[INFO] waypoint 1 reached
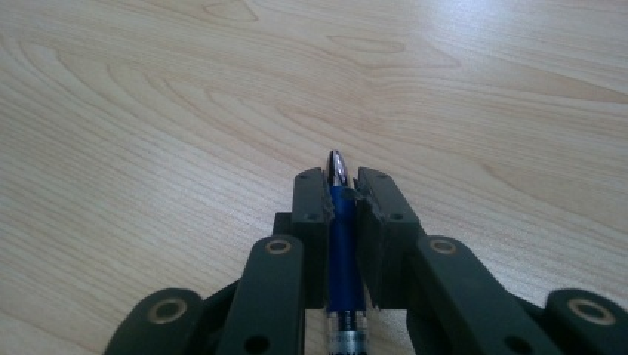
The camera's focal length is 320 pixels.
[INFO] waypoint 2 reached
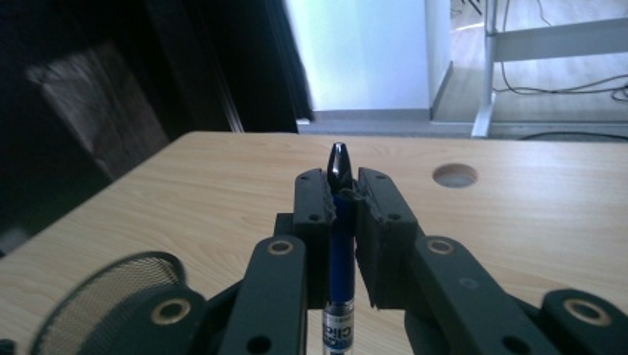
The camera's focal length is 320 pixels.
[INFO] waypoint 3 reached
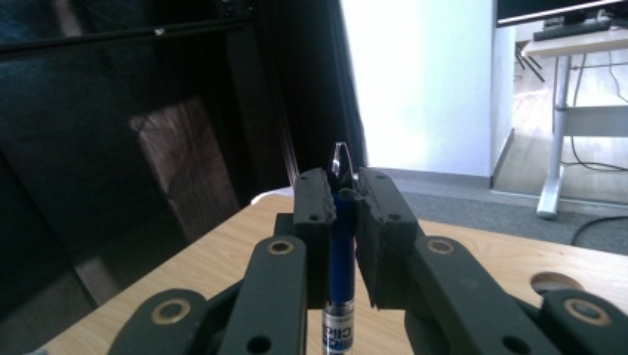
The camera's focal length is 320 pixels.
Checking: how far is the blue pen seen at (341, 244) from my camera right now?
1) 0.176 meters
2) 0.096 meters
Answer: 2
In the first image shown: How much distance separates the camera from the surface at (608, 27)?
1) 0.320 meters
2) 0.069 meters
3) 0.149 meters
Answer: 3
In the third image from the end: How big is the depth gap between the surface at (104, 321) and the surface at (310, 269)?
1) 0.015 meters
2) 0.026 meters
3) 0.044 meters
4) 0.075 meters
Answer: 2
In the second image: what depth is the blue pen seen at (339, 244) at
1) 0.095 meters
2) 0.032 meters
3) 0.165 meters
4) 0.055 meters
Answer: 1
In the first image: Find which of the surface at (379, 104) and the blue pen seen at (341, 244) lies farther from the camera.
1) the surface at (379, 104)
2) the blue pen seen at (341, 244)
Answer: 1
